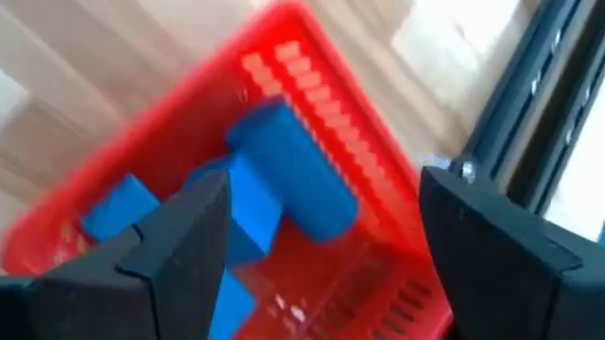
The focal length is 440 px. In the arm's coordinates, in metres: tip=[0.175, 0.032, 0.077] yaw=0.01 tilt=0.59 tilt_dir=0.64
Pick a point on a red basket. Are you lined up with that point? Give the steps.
Red basket: at (348, 293)
Where the gripper would land: (229, 153)
Gap right in the picture ≈ 0.070 m
Gap up in the picture ≈ -0.077 m
Picture right, in the arm's axes = (cos(yaw), sin(yaw)) = (cos(0.01), sin(0.01)) = (1.000, 0.010)
Picture up, in the arm's axes = (-sin(yaw), cos(yaw)) = (-0.010, 1.000)
Move = gap right · picture right + gap up · picture up = 0.070 · (1.000, 0.010) + (-0.077) · (-0.010, 1.000) = (0.071, -0.076) m
Target = tip + move = (0.175, 0.032) + (0.071, -0.076) = (0.246, -0.044) m
Distance to move = √(0.071² + (-0.076)²) = 0.104 m
Lined up (within 0.02 m)? 0.104 ≥ 0.02, so no
